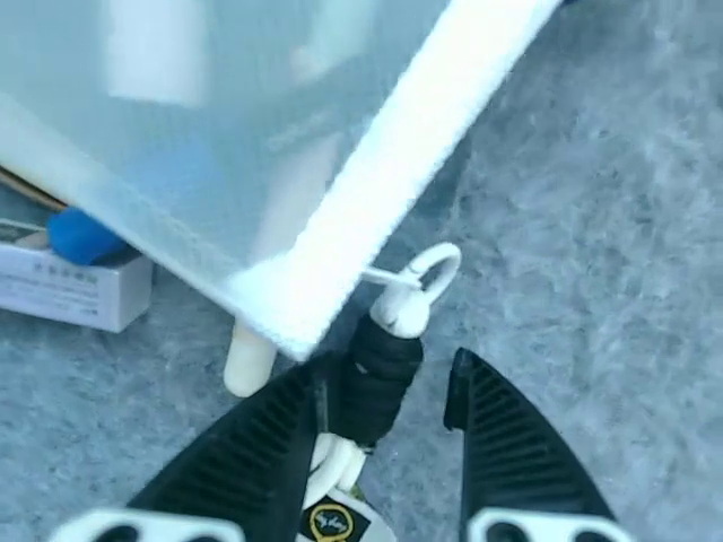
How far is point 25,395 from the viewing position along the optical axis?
0.135 metres

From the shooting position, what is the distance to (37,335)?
0.429 ft

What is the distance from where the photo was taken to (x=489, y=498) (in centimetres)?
8.2

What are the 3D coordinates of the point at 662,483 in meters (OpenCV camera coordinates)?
(0.077, 0.057, 0.136)

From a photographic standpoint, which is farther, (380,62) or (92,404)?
(92,404)

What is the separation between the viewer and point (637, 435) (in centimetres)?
13.2

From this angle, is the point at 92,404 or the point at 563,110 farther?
the point at 92,404

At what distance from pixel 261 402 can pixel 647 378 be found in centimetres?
9.5

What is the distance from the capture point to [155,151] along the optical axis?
118 mm

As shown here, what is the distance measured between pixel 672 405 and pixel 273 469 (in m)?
0.102

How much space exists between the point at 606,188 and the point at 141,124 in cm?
10.7

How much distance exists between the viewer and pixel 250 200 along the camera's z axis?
121 millimetres

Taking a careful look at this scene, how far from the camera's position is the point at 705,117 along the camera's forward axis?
113 mm

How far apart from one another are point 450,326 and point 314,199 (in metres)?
0.046

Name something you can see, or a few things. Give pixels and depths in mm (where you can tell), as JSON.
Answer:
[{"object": "small white ring", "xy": [428, 274]}, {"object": "short white stick", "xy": [251, 356], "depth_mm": 123}]

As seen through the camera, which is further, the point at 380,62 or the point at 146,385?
the point at 146,385

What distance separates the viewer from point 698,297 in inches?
4.84

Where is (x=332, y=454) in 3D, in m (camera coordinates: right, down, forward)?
(-0.010, 0.043, 0.120)
